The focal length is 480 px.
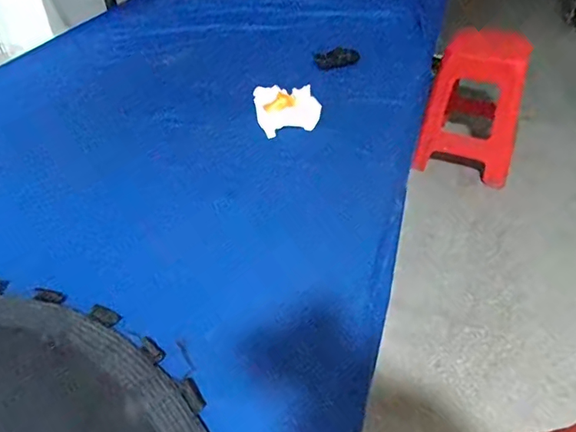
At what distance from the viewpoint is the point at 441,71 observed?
6.214ft

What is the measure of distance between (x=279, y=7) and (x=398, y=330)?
1025mm

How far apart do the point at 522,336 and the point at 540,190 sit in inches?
22.36

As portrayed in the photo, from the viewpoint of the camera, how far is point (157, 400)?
487 mm

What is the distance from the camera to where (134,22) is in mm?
1346

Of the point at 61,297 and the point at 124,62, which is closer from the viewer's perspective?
the point at 61,297

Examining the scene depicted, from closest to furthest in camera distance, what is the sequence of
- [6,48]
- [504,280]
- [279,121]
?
1. [279,121]
2. [504,280]
3. [6,48]

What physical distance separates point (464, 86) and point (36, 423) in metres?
1.809

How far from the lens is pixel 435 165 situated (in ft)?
6.329

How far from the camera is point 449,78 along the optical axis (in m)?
1.889

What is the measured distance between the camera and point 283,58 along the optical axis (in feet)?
3.811

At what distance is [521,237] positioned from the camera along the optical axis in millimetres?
1681

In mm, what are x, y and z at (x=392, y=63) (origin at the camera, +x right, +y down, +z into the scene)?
(245, -356, 1132)

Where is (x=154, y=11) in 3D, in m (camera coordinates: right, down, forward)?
(-0.388, -0.596, 1.411)

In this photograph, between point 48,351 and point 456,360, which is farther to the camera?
point 456,360

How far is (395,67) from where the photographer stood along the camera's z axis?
3.742 ft

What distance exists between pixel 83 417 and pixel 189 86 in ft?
2.617

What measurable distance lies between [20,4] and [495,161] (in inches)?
72.61

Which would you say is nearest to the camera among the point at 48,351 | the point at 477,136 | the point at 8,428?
the point at 8,428

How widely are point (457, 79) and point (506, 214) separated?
54.5 cm

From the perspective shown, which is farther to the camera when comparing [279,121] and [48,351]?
[279,121]

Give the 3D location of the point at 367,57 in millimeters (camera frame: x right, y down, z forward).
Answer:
(184, -368, 1123)

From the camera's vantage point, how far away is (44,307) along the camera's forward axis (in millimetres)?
580
